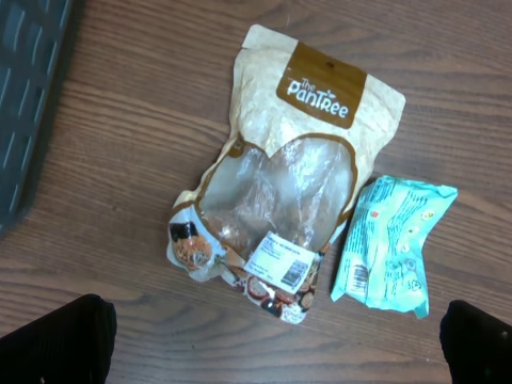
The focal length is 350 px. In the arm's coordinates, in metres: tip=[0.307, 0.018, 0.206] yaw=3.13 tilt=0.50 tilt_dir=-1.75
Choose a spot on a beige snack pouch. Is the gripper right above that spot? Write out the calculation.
Beige snack pouch: pixel (258, 222)
Going straight down, the gripper lands at: (252, 243)
Error right in the picture: about 0.005 m
Error up in the picture: about 0.016 m
Picture right, in the arm's axes = (cos(yaw), sin(yaw)) = (cos(3.13), sin(3.13)) = (-1.000, 0.012)
Picture up, in the arm's axes = (-sin(yaw), cos(yaw)) = (-0.012, -1.000)
Move = error right * picture right + error up * picture up = 0.005 * (-1.000, 0.012) + 0.016 * (-0.012, -1.000) = (-0.005, -0.016) m
Goal = tip + move = (0.307, 0.018) + (-0.005, -0.016) = (0.302, 0.002) m
Distance to move = sqrt((-0.005)^2 + (-0.016)^2) = 0.017 m
Lined up (within 0.02 m)? 0.017 < 0.02, so yes
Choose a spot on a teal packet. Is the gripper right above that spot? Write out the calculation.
Teal packet: pixel (403, 206)
Going straight down, the gripper lands at: (252, 243)
Error right in the picture: about 0.125 m
Error up in the picture: about 0.030 m
Picture right, in the arm's axes = (cos(yaw), sin(yaw)) = (cos(3.13), sin(3.13)) = (-1.000, 0.012)
Picture up, in the arm's axes = (-sin(yaw), cos(yaw)) = (-0.012, -1.000)
Move = error right * picture right + error up * picture up = 0.125 * (-1.000, 0.012) + 0.030 * (-0.012, -1.000) = (-0.125, -0.028) m
Goal = tip + move = (0.307, 0.018) + (-0.125, -0.028) = (0.182, -0.010) m
Distance to move = sqrt((-0.125)^2 + (-0.028)^2) = 0.128 m
Lined up (within 0.02 m)? 0.128 >= 0.02, so no
